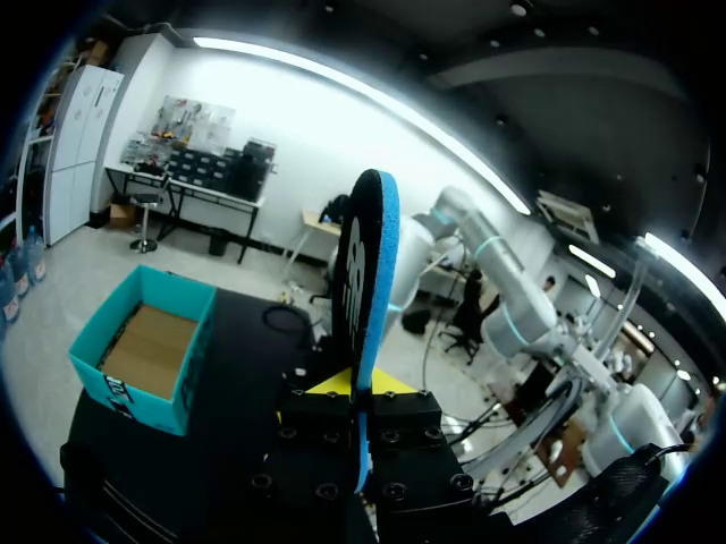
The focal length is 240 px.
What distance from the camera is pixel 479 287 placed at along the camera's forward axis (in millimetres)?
3082

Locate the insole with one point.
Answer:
(373,295)

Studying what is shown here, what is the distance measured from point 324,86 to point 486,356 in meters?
4.503

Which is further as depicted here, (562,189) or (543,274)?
(543,274)

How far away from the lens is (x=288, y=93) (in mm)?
2233

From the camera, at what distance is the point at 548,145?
2.365m

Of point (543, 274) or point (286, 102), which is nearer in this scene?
point (286, 102)

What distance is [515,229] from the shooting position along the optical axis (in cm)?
438.4

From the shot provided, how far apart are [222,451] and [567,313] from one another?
7603 millimetres

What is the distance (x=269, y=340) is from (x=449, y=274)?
3401mm

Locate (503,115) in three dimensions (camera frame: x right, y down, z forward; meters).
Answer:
(1.980, -2.330, 2.392)

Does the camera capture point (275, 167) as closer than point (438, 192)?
Yes

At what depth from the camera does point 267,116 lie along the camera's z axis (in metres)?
2.285

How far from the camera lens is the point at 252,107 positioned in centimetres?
216.3

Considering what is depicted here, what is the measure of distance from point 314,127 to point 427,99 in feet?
4.972

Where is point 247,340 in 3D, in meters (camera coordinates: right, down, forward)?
(-0.379, 0.203, 0.698)

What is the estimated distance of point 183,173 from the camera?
1913 mm

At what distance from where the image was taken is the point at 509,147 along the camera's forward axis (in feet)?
9.739
